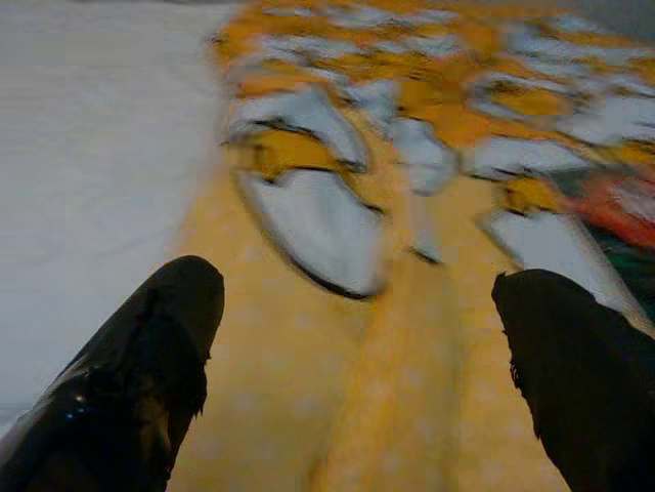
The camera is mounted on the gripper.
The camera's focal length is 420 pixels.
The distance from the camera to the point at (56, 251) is 33 cm.
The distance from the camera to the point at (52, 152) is 47 cm.
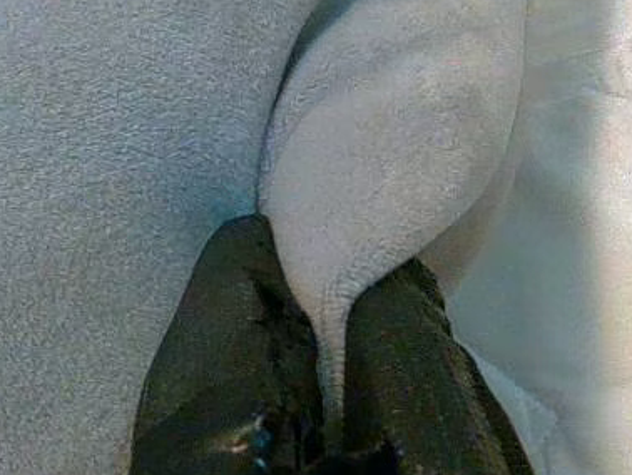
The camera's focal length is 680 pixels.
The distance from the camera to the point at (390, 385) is 7 cm.
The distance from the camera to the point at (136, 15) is 10 cm.
